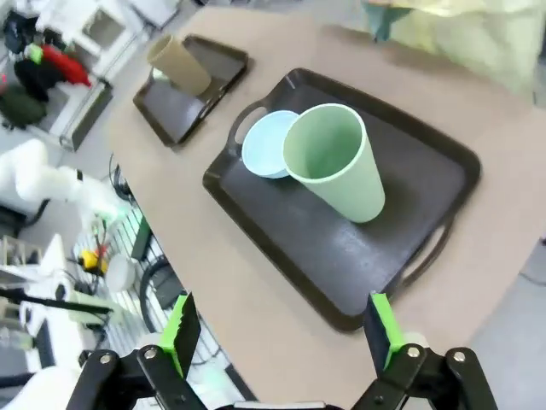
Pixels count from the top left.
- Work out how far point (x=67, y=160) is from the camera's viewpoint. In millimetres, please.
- 3424 millimetres
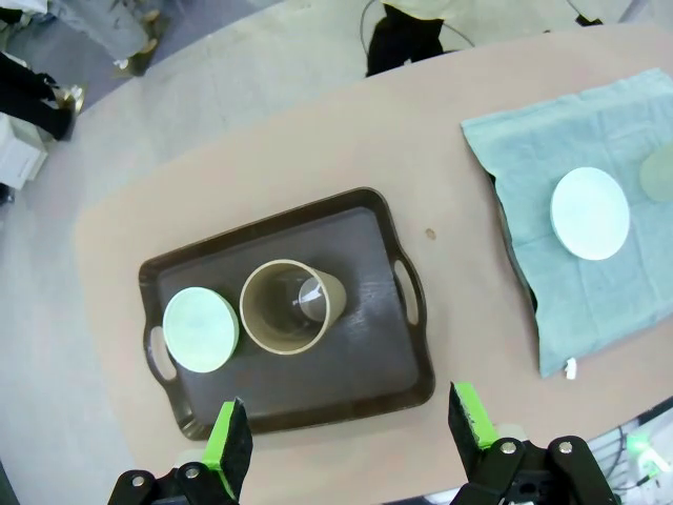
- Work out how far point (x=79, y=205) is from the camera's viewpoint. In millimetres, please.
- 1496 millimetres
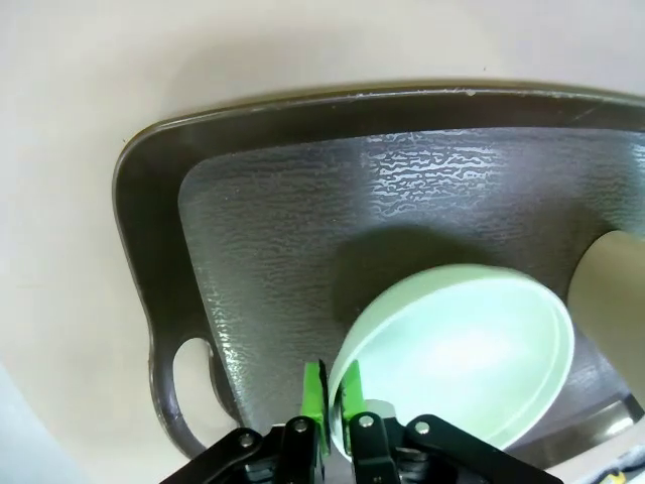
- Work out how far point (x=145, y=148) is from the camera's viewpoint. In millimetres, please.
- 141 millimetres
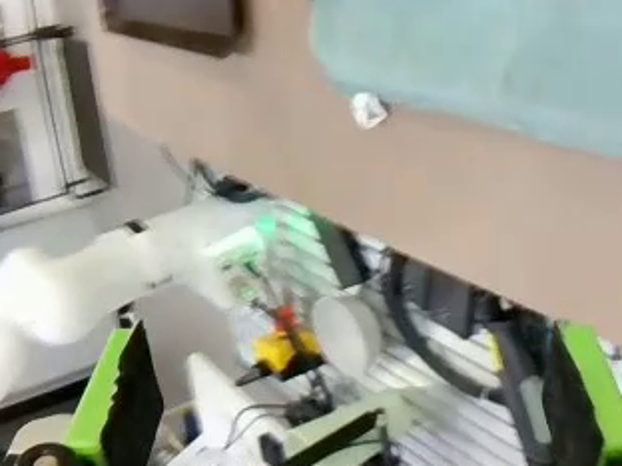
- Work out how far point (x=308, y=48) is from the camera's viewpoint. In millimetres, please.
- 622 millimetres
